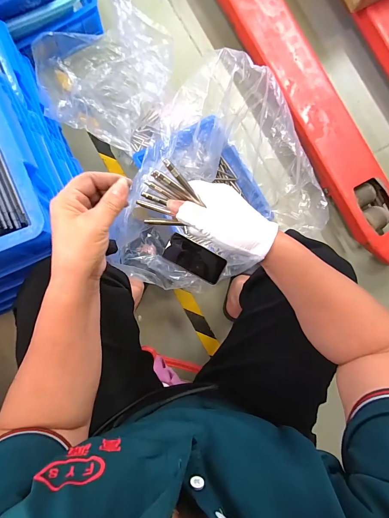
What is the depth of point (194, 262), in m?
0.71
